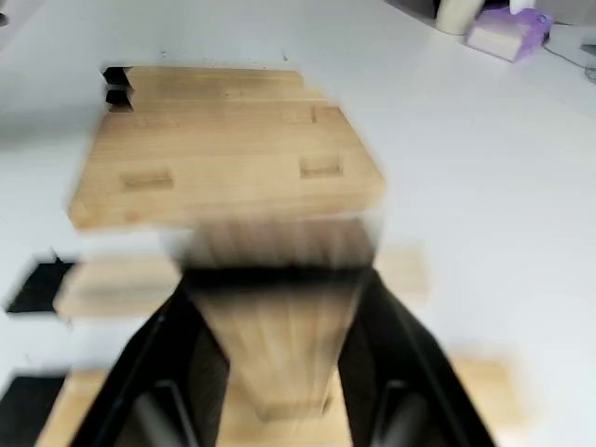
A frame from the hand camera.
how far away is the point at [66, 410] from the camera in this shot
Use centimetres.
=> 12.7 centimetres.
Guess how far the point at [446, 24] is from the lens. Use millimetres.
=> 532 millimetres.
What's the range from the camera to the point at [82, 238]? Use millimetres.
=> 191 millimetres.
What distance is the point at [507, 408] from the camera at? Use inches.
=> 5.4 inches.
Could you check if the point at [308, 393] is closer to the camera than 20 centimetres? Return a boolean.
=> True
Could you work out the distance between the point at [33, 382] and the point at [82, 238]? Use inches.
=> 3.6 inches.
